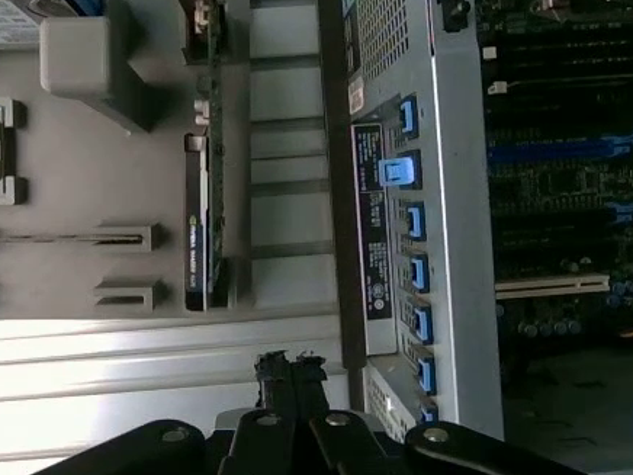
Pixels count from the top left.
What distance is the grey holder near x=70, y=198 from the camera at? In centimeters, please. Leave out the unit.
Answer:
34.4
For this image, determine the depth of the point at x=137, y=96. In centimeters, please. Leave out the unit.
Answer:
29.8
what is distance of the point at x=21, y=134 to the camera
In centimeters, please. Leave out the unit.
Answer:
33.8
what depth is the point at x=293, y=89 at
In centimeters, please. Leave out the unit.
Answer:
36.1
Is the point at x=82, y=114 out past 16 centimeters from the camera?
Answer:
yes
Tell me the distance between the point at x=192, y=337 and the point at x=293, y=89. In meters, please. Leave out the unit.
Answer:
0.172
